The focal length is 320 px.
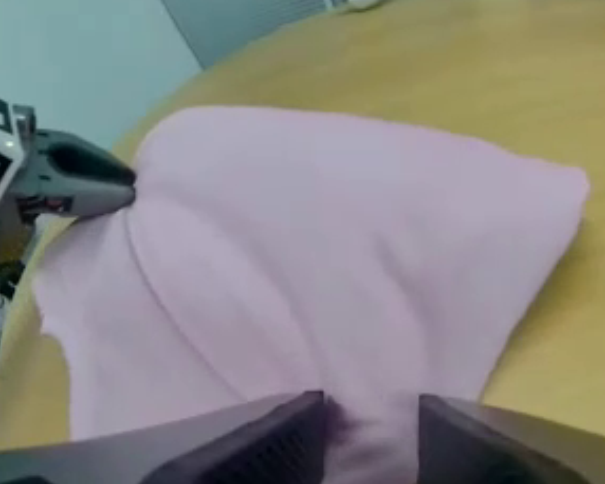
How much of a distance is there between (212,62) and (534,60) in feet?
6.30

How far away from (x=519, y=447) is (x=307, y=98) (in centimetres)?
32.9

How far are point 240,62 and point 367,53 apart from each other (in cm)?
33.6

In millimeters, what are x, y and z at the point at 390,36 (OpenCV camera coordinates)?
(103, -268, 359)

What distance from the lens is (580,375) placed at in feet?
0.26

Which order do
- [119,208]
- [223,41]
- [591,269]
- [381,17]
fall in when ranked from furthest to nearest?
[223,41]
[381,17]
[119,208]
[591,269]

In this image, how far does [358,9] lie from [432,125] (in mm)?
494

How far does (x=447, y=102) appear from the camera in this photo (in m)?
0.21

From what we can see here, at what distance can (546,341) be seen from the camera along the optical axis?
0.09 m

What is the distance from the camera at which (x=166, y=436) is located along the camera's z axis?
6.6cm

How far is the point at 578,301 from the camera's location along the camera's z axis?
93 mm

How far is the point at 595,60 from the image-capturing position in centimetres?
17.2

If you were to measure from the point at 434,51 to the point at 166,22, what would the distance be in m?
1.94

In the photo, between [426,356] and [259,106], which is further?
[259,106]

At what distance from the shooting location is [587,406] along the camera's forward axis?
7.2 cm

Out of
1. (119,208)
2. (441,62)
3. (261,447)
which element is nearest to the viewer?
(261,447)

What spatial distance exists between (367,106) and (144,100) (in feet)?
6.20

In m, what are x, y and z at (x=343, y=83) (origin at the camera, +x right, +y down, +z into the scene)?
(0.037, -0.163, 0.305)

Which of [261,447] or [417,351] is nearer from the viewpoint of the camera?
[261,447]

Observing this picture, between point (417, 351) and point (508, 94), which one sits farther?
point (508, 94)

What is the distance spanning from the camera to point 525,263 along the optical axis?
10.5 cm

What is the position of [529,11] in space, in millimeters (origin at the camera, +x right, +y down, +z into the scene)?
(266, -294, 277)

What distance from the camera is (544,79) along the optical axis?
18.2 cm
